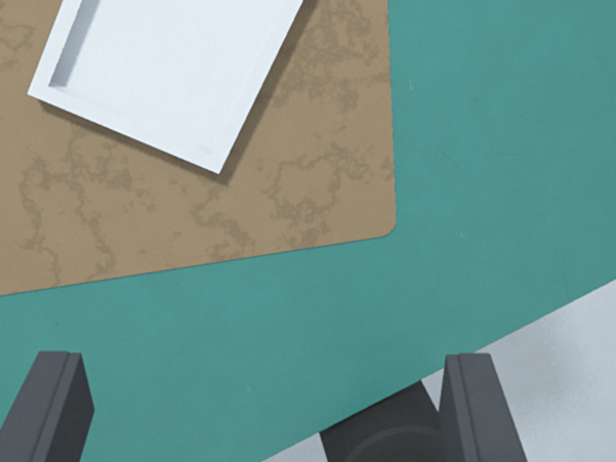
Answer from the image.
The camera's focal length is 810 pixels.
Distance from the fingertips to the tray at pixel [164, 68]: 31.0 centimetres.
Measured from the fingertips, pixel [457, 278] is 38.6 centimetres away.
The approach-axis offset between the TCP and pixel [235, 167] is 29.2 centimetres.
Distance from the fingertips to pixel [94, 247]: 33.8 centimetres.
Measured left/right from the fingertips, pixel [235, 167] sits 3.5 centimetres to the left.
